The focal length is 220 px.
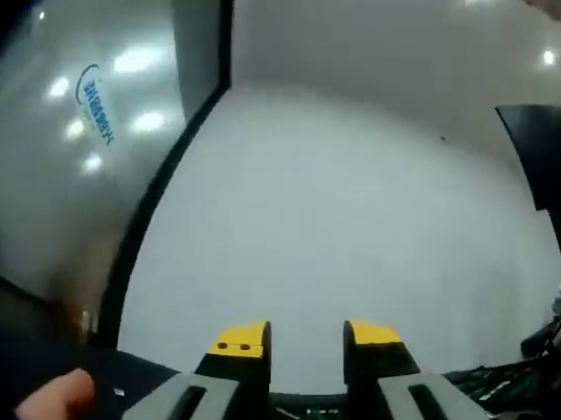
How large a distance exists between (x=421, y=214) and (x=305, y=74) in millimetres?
1142

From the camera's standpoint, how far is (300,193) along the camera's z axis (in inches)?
33.85

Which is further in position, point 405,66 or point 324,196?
point 405,66

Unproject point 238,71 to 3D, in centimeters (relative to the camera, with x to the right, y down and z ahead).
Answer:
(-31.2, -94.8, 128.9)

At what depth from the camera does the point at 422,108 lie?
1.326m

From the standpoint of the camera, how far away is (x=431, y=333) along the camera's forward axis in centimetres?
58.2

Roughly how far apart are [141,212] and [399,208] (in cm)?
105.4

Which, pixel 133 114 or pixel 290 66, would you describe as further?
pixel 290 66

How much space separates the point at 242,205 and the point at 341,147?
58.4 centimetres

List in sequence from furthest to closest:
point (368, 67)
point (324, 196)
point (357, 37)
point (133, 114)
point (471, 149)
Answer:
point (471, 149) > point (368, 67) > point (357, 37) > point (324, 196) > point (133, 114)

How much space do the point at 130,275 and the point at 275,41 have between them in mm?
1444

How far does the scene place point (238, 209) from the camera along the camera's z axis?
2.604 ft

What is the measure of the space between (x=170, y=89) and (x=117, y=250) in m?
0.630

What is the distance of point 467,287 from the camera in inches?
26.95

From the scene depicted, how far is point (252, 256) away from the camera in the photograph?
702mm

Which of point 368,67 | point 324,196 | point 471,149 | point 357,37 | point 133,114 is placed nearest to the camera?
point 133,114

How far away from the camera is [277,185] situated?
2.856 feet

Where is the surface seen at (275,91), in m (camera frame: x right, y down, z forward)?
(-0.048, -0.784, 1.318)

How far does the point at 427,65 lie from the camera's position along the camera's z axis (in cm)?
103.9

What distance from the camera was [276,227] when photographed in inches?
30.31

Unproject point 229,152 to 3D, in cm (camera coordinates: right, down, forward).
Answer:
(-23.0, -26.0, 95.5)

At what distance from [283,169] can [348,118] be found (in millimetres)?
625

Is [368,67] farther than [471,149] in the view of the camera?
No
